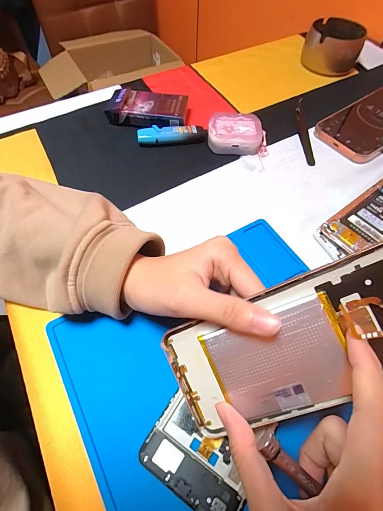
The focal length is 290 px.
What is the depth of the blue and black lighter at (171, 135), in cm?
36.5
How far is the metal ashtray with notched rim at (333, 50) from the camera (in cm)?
46.1
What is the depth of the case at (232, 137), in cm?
35.7
